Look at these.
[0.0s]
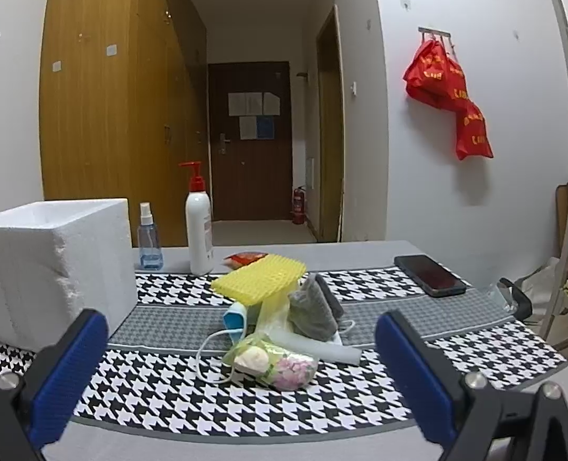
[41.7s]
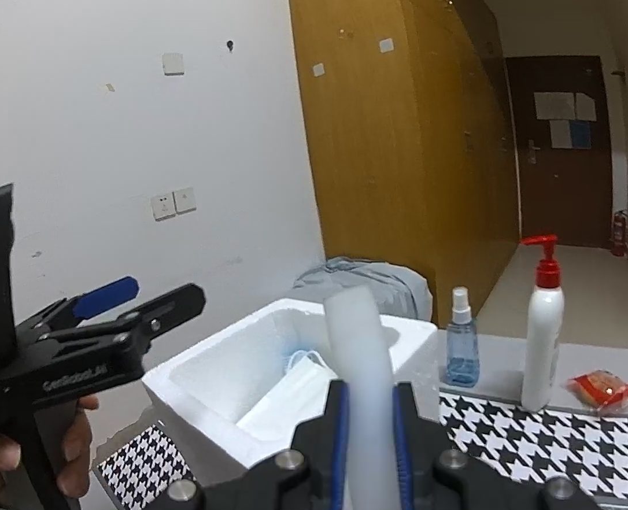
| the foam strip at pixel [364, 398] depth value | 112 millimetres |
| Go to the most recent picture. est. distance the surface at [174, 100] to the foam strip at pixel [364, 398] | 1339 millimetres |
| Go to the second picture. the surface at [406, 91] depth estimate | 1315 millimetres |
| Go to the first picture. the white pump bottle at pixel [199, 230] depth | 542 millimetres |
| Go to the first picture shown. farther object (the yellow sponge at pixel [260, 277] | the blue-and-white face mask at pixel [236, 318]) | The yellow sponge |
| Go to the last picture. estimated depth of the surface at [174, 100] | 1161 millimetres |
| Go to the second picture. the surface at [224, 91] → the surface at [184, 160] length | 353 millimetres |
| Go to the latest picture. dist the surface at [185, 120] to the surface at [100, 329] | 1246 millimetres |
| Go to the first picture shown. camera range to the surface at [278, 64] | 3729 millimetres |
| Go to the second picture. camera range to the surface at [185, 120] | 1205 millimetres |
